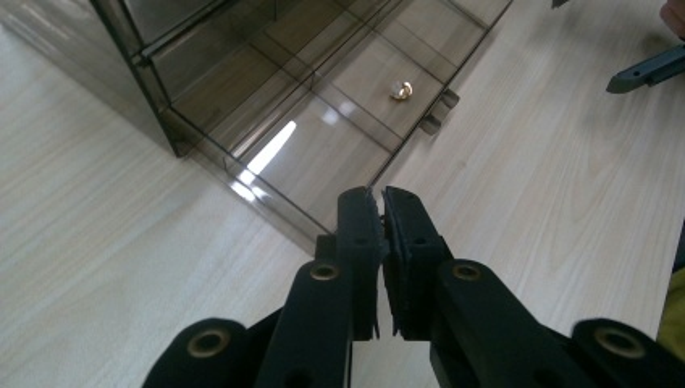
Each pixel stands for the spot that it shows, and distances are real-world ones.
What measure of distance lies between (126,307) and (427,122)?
18.3 centimetres

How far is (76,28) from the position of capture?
0.394 ft

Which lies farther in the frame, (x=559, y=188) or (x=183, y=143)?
(x=559, y=188)

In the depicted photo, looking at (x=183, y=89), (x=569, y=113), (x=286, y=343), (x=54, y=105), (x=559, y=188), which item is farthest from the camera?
(x=569, y=113)

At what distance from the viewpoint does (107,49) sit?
11.9 centimetres

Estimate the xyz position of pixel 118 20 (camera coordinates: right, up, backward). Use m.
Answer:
(-0.069, 0.054, -0.107)

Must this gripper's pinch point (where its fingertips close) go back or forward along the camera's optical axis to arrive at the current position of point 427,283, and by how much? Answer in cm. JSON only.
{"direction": "back", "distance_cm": 3.6}

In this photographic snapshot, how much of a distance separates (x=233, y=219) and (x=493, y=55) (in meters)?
0.221

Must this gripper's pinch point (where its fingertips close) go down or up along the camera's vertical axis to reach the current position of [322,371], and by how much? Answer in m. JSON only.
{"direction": "down", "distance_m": 0.017}

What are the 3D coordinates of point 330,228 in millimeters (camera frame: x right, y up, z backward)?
(-7, -19, -190)

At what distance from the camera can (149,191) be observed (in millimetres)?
177

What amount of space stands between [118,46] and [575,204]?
259 millimetres

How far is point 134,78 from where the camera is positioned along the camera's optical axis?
0.126m

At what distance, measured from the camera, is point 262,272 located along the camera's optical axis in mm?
175

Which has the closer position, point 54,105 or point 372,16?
point 54,105

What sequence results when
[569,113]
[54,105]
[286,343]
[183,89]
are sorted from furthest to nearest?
[569,113] > [54,105] > [183,89] > [286,343]

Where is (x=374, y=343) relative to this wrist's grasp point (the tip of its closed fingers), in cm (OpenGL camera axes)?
(0.6, -6.7, -6.1)

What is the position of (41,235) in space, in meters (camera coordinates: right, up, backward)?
(-0.139, -0.019, -0.160)

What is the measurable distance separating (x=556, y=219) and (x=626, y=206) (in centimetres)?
5.9

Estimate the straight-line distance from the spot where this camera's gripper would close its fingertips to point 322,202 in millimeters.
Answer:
83

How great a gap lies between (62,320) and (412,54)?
0.815 feet

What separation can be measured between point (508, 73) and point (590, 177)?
0.093m

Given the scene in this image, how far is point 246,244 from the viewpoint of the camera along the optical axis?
178 millimetres

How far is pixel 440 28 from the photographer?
260mm

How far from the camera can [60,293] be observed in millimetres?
154

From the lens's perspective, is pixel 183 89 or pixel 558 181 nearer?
pixel 183 89

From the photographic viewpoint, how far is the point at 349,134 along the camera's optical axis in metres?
0.213
